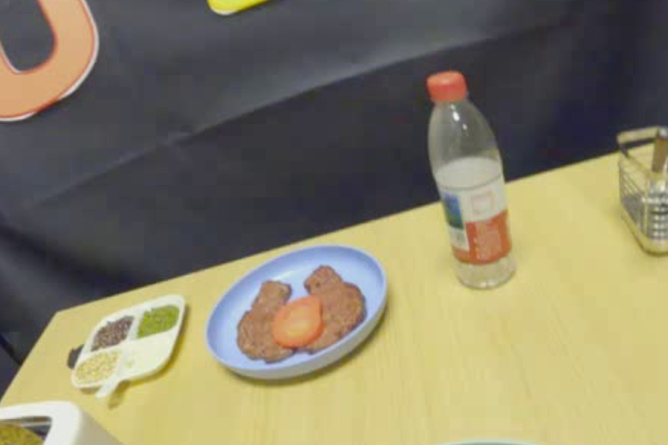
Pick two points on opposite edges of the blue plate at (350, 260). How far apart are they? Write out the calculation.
Physical size: about 21.3 cm
Edge pixels: (214, 355), (382, 271)
Size in the image = sqrt((382 - 214)^2 + (355 - 271)^2) = 188 px
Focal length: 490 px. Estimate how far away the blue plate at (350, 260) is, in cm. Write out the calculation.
Distance = focal length * physical size / size in the image = 490 * 21.3 / 188 = 55.5 cm
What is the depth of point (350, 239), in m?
0.66
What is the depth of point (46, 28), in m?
0.65
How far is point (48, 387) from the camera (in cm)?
59.9
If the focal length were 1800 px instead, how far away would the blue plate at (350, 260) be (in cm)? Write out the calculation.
Distance = focal length * physical size / size in the image = 1800 * 21.3 / 188 = 203.9 cm
